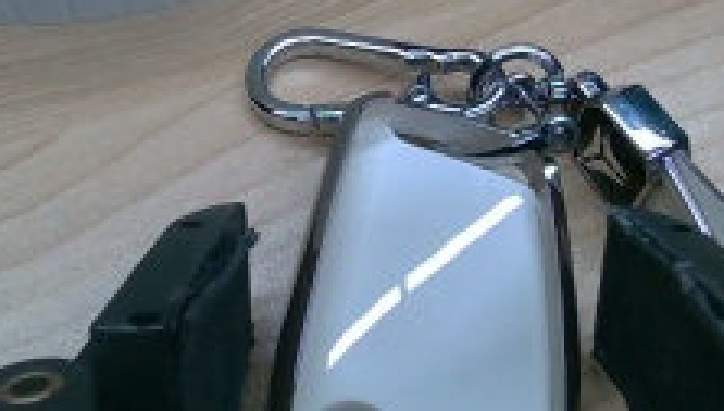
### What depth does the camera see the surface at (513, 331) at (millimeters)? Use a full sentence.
The surface at (513, 331) has a depth from the camera of 97 mm.

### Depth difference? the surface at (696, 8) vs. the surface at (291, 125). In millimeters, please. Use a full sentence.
Measured from the camera, the surface at (696, 8) sits behind the surface at (291, 125) by 23 mm.

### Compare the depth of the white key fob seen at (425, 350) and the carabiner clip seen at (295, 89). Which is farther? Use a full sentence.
Comparing how far the white key fob seen at (425, 350) and the carabiner clip seen at (295, 89) are from the camera, the farther is the carabiner clip.

